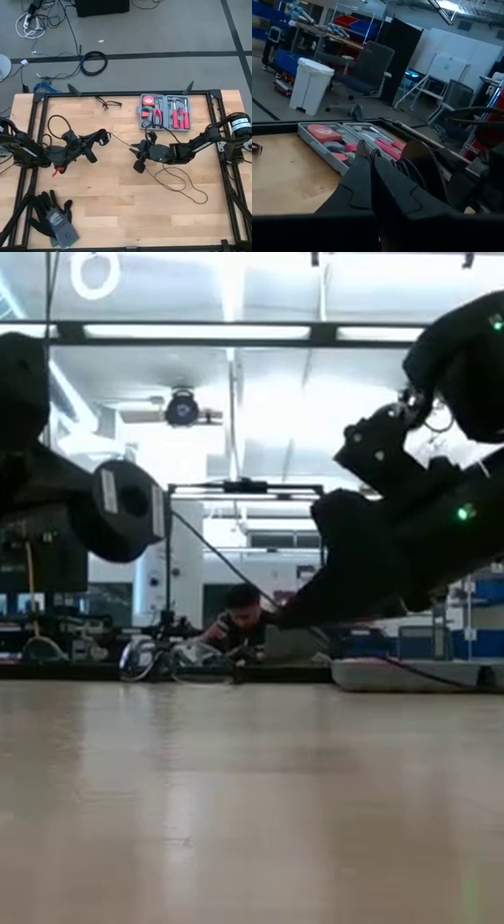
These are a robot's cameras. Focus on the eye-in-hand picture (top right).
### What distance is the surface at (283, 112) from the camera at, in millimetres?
2509 millimetres

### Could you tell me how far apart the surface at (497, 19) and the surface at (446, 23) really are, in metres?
0.846 metres

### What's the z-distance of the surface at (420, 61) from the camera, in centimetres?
466.1 centimetres

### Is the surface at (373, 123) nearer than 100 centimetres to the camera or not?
yep

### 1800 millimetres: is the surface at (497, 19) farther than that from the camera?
yep

